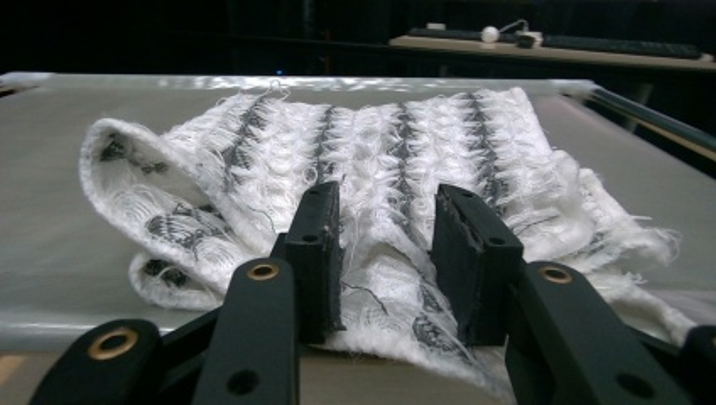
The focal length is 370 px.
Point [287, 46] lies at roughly 47.5 inches from the camera.
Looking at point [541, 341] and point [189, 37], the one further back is point [189, 37].
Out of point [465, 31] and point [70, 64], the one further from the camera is point [465, 31].
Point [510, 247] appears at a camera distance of 2.9 inches.
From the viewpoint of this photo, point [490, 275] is 2.9 inches away.
